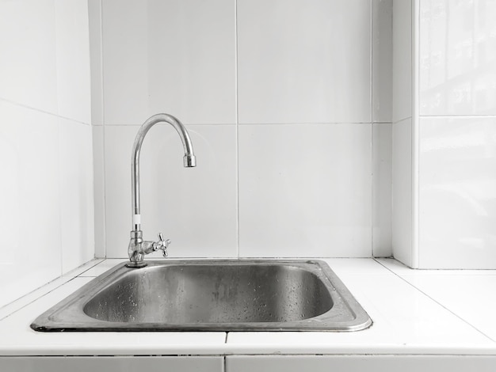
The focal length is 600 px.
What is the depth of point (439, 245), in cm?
123.3
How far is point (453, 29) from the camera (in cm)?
121.5
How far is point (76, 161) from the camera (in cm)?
127.9
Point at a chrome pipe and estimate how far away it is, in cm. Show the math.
Location: (188, 161)
Edges: (134, 266), (167, 114)
Apparent span = sqrt((167 - 134)^2 + (266 - 114)^2) = 156 px
Physical span ≈ 32.0 cm
Distance from the camera = focal length * physical span / apparent span = 600 * 32.0 / 156 = 123.1 cm
